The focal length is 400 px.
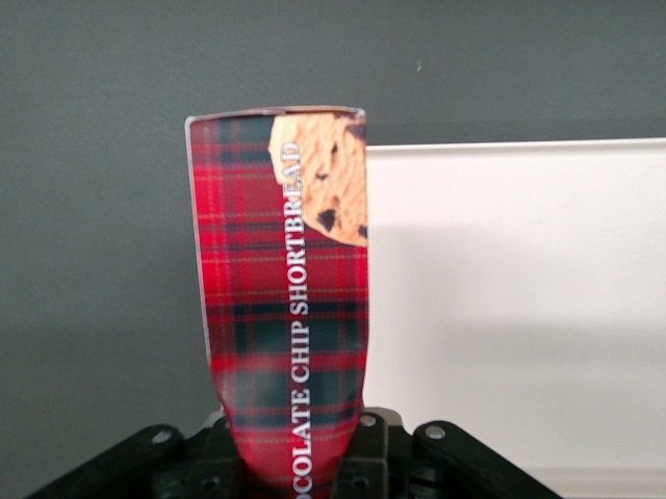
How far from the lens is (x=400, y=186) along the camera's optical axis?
1.023 ft

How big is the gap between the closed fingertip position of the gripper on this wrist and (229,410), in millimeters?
69

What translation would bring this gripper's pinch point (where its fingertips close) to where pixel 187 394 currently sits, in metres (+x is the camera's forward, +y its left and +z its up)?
(0.165, 0.109, -0.062)

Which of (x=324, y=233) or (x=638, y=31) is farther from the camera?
(x=638, y=31)

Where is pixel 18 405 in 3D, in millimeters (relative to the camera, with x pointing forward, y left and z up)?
(332, 262, -125)

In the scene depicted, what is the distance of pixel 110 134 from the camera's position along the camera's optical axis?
315 mm

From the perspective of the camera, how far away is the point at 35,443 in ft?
1.10

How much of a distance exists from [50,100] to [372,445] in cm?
35.7

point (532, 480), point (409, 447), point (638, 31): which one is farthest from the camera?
point (638, 31)

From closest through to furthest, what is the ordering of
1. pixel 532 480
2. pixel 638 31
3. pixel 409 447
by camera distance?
1. pixel 532 480
2. pixel 409 447
3. pixel 638 31

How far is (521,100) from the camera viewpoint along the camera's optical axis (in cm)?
30.5

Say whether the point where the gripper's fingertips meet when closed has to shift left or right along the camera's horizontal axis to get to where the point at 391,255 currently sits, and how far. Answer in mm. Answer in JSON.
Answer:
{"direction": "right", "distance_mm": 56}

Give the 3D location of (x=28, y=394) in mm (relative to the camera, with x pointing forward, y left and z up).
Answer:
(331, 253, -115)

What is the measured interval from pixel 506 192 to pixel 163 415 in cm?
32.7

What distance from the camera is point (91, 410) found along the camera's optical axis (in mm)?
331

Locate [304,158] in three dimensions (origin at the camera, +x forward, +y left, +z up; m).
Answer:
(0.087, 0.007, 0.021)

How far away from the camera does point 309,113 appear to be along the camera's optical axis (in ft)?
0.28

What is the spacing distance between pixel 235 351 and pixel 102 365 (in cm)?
29.4

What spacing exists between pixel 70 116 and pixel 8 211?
91mm

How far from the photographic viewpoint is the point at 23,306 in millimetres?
326

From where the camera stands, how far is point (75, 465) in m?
0.34

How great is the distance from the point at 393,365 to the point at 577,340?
0.478 feet

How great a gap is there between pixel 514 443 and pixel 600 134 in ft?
0.83

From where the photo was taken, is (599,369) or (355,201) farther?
(599,369)

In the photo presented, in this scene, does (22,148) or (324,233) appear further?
(22,148)

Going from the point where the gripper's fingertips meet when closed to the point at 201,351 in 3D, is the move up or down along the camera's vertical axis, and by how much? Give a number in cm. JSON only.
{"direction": "down", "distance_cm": 2.6}

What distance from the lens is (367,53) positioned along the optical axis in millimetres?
305
